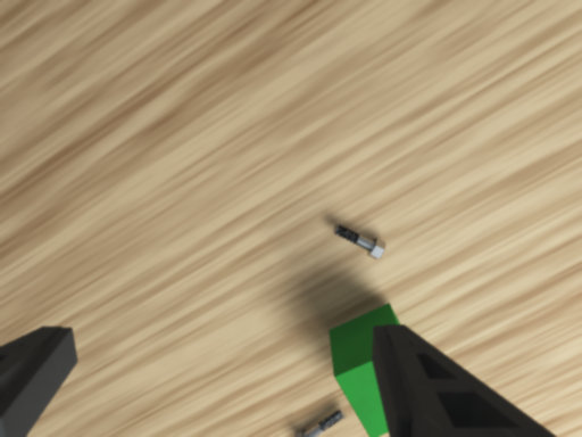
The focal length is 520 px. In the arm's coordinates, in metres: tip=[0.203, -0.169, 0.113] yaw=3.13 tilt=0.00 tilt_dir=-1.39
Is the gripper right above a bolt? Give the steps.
Bolt: at (362, 241)
Going straight down, the gripper lands at: (269, 162)
Error right in the image ≈ 0.047 m
Error up in the image ≈ -0.040 m
Image right, in the arm's axes = (cos(yaw), sin(yaw)) = (cos(3.13), sin(3.13)) = (-1.000, 0.012)
Image up, in the arm's axes = (-sin(yaw), cos(yaw)) = (-0.012, -1.000)
Move = error right × image right + error up × image up = 0.047 × (-1.000, 0.012) + (-0.040) × (-0.012, -1.000) = (-0.047, 0.041) m
Goal = tip + move = (0.203, -0.169) + (-0.047, 0.041) = (0.156, -0.128) m
Distance to move = √((-0.047)² + 0.041²) = 0.062 m
Lined up (within 0.02 m)? 0.062 ≥ 0.02, so no
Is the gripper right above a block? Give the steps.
Block: at (359, 367)
Going straight down, the gripper lands at: (269, 162)
Error right in the image ≈ 0.043 m
Error up in the image ≈ -0.090 m
Image right, in the arm's axes = (cos(yaw), sin(yaw)) = (cos(3.13), sin(3.13)) = (-1.000, 0.012)
Image up, in the arm's axes = (-sin(yaw), cos(yaw)) = (-0.012, -1.000)
Move = error right × image right + error up × image up = 0.043 × (-1.000, 0.012) + (-0.090) × (-0.012, -1.000) = (-0.042, 0.091) m
Goal = tip + move = (0.203, -0.169) + (-0.042, 0.091) = (0.161, -0.078) m
Distance to move = √((-0.042)² + 0.091²) = 0.100 m
Lined up (within 0.02 m)? 0.100 ≥ 0.02, so no
